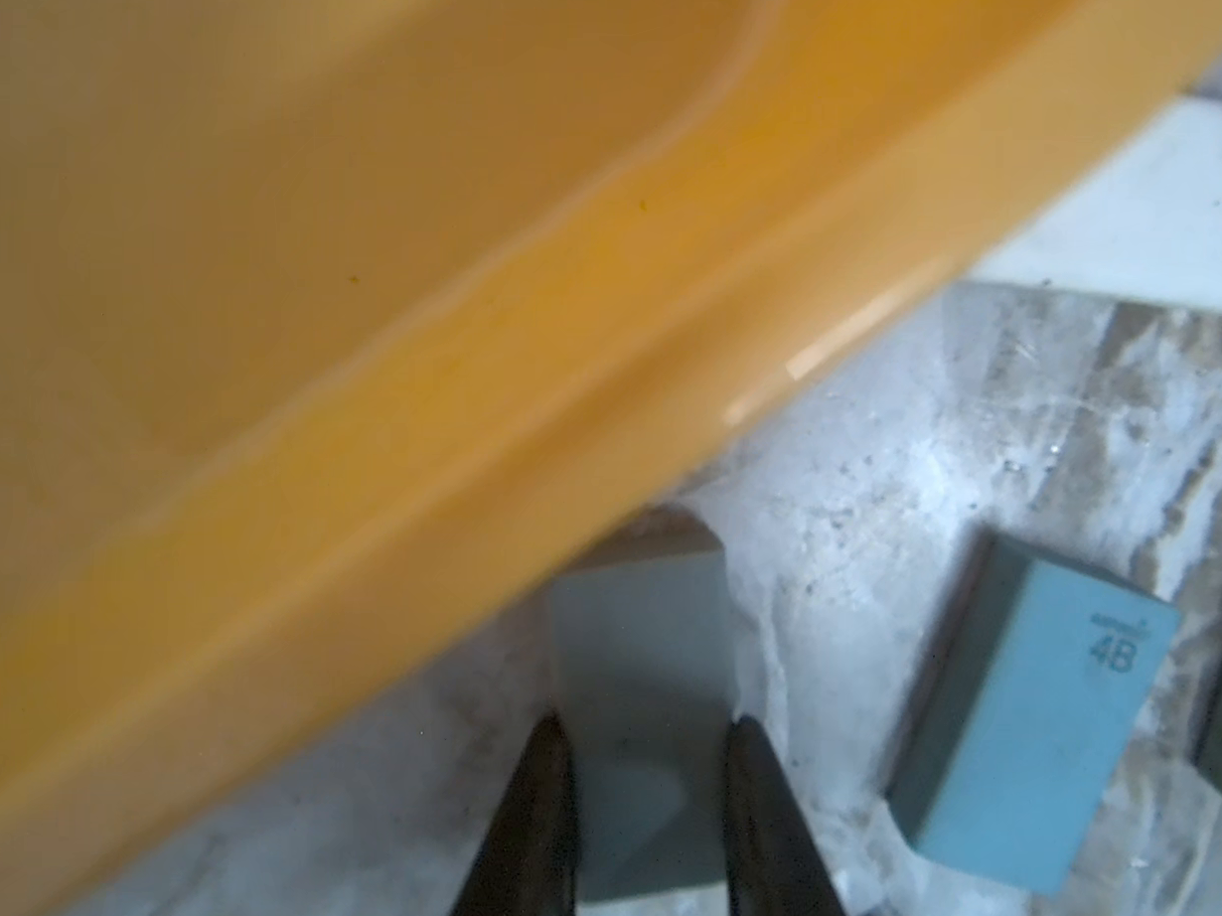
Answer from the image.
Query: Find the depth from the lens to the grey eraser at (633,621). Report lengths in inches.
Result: About 3.4 in.
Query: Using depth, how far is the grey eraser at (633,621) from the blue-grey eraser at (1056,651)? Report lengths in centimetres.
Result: About 5.9 cm.
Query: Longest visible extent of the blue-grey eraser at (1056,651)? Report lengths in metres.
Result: About 0.045 m.
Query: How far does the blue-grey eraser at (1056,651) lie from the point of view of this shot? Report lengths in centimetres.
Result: About 9.3 cm.
